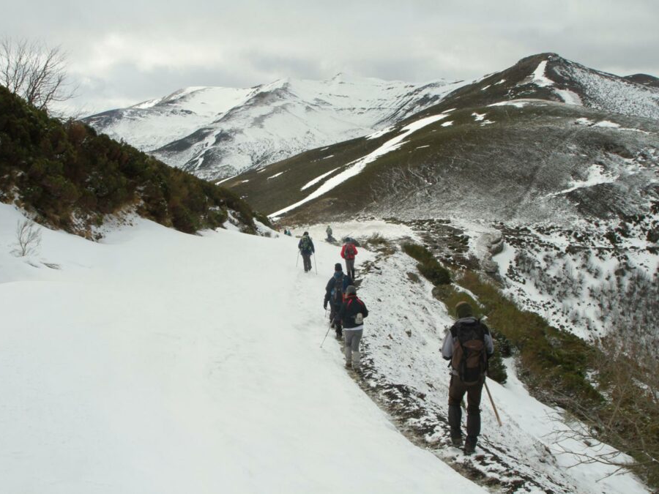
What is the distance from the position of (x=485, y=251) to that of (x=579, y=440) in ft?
76.5

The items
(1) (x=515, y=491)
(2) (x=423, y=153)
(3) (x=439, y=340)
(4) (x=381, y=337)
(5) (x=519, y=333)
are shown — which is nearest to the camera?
(1) (x=515, y=491)

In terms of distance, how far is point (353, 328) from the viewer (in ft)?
29.0

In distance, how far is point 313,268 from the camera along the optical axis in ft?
57.8

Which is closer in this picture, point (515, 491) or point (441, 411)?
point (515, 491)

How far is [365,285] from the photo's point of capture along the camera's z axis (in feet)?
48.6

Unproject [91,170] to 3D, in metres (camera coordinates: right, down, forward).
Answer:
(-8.78, -2.84, 15.97)

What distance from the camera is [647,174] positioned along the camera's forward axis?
40.1 m

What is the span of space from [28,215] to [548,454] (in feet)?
45.0

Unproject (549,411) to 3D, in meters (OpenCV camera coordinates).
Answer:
(5.86, 4.40, 12.23)

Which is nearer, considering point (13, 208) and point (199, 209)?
point (13, 208)

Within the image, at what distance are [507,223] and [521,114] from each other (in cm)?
3204

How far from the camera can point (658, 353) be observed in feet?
32.0

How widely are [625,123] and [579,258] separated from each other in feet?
106

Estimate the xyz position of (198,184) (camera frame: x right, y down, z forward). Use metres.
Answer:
(-7.51, -3.59, 25.01)

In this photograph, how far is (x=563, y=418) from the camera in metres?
11.8

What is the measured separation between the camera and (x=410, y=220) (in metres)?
38.9

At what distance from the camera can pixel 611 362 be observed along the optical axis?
9.39 meters

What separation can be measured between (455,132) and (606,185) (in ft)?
69.8

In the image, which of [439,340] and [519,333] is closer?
[439,340]

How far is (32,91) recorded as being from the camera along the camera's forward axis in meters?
21.7

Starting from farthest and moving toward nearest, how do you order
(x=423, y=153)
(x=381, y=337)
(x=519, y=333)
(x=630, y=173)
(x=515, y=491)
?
(x=423, y=153), (x=630, y=173), (x=519, y=333), (x=381, y=337), (x=515, y=491)

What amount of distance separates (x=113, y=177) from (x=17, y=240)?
22.5 feet
